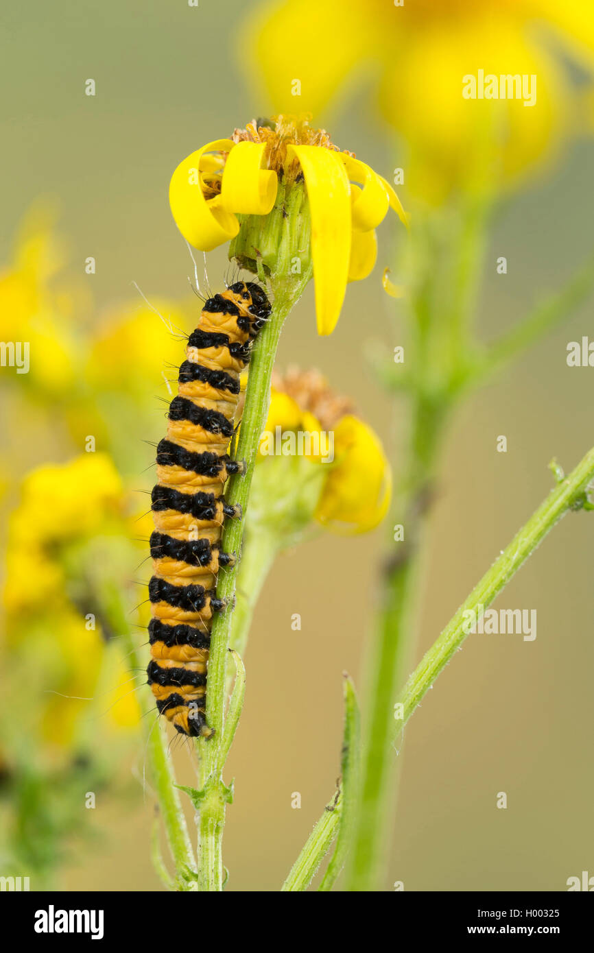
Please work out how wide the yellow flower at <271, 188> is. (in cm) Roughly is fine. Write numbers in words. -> One centimetre
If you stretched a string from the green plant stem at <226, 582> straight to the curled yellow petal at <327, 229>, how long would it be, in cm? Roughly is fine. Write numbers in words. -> Two centimetres
